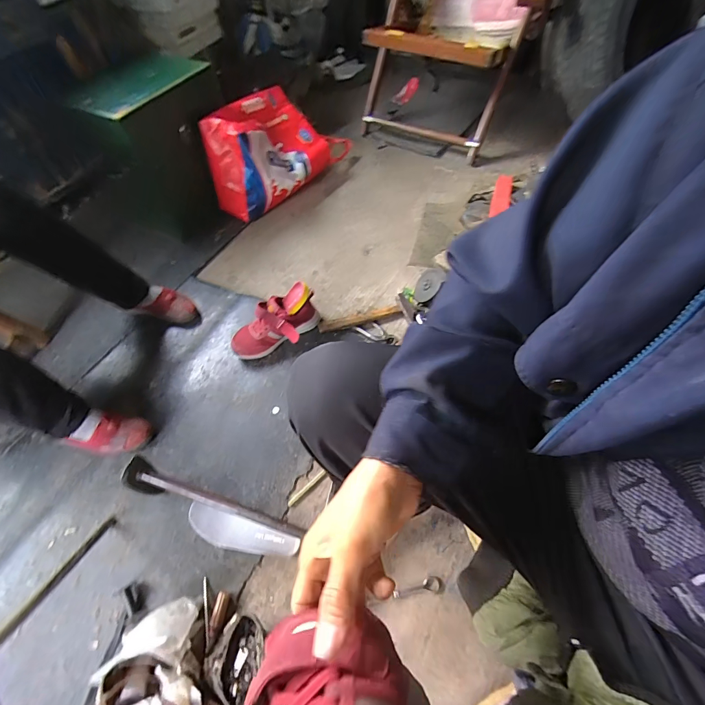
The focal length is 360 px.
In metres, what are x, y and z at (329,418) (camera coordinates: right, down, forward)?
(-0.021, 0.061, 0.337)

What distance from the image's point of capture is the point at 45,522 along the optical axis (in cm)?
67.6

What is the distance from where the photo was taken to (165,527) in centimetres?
67.3

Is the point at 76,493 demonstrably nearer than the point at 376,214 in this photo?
Yes

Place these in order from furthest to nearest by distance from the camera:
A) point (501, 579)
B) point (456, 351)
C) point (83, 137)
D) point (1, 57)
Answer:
1. point (83, 137)
2. point (1, 57)
3. point (501, 579)
4. point (456, 351)

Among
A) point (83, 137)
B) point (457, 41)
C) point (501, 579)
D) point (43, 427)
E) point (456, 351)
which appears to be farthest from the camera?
point (83, 137)

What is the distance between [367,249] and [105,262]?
2.055 feet

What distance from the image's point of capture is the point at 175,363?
0.866 metres

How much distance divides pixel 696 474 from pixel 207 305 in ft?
3.165

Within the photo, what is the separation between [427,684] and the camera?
54.3cm

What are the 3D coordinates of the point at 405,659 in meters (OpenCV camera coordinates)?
(0.081, 0.474, 0.562)

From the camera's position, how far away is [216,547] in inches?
25.82

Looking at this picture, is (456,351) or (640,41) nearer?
(456,351)

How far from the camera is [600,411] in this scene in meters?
0.220

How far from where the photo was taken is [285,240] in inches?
40.40

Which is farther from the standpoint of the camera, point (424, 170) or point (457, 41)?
point (424, 170)

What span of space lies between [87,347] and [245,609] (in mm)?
673

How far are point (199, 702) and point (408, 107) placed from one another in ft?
4.373

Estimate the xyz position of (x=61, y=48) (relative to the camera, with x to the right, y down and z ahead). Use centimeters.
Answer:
(-69.3, -72.3, 86.7)

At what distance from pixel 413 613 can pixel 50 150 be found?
1.389m

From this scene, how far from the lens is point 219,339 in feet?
2.958

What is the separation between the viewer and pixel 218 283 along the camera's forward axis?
0.990m

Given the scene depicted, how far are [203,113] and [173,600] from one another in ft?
3.433
